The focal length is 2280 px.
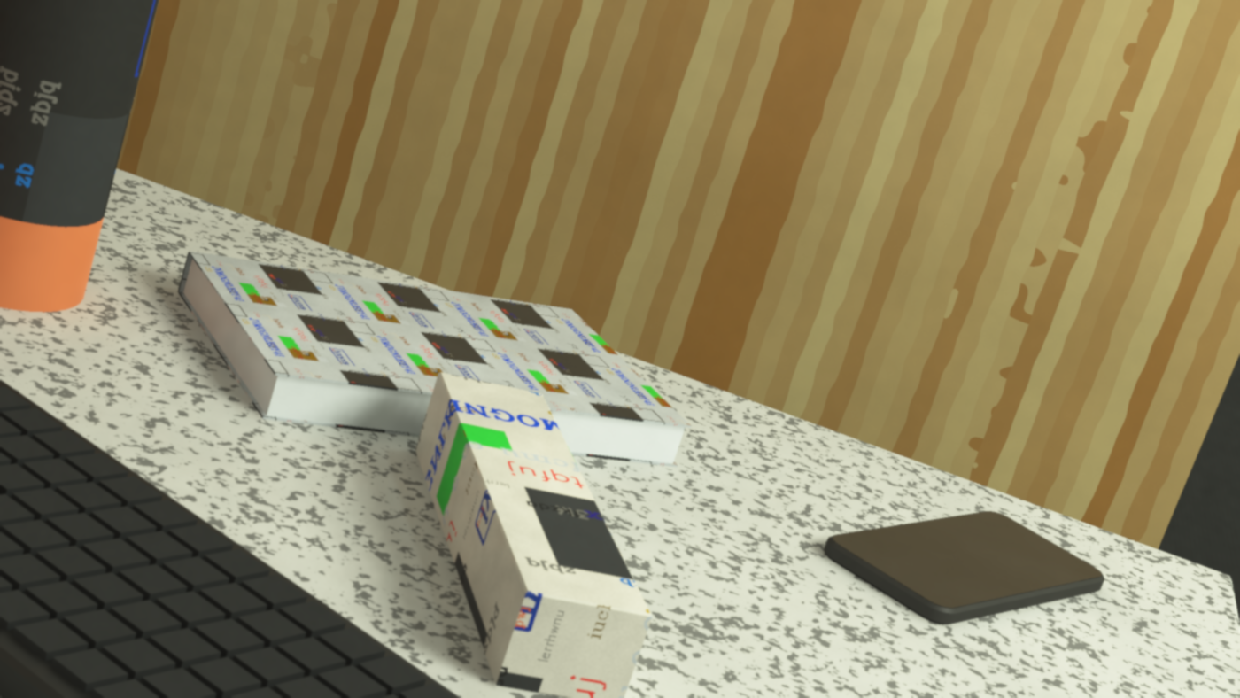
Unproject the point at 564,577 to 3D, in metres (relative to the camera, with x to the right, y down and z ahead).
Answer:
(-0.019, 0.080, 0.800)

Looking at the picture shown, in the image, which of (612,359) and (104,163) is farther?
(612,359)

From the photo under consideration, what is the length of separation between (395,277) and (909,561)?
333 millimetres

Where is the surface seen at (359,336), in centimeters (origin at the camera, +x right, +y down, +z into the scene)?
(-11.7, -0.6, 102.2)

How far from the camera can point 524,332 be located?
3.614ft

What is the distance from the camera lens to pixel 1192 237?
4.752 ft

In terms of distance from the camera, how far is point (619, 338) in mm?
1539

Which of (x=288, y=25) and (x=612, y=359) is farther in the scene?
(x=288, y=25)

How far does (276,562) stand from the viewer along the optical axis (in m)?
0.829

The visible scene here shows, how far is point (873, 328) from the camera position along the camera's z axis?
150.3 centimetres

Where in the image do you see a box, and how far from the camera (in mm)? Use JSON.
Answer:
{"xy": [530, 543], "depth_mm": 819}

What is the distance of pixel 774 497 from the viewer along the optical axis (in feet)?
3.467

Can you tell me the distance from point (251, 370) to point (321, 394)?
3.6 cm

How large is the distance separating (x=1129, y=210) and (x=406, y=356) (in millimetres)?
611

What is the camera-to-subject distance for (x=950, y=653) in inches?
37.23

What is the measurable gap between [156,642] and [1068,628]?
0.461 meters

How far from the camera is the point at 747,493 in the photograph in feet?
3.445

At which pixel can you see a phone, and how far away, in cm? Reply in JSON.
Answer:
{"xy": [963, 566], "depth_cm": 102.3}

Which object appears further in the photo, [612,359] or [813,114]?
[813,114]
